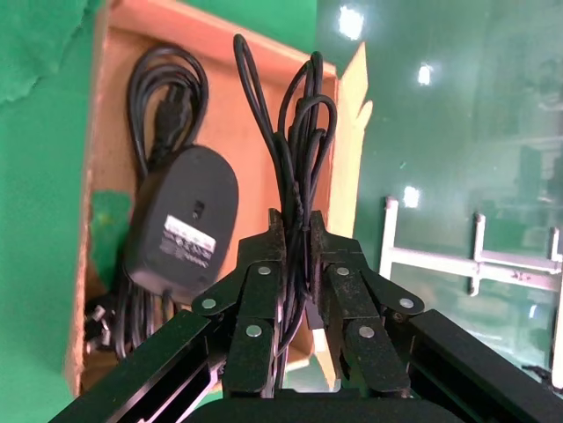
depth of point (399, 246)

159.0 cm

Estimate how far from the lens point (401, 223) is.

158.1 cm

box visible? Yes or no?

yes

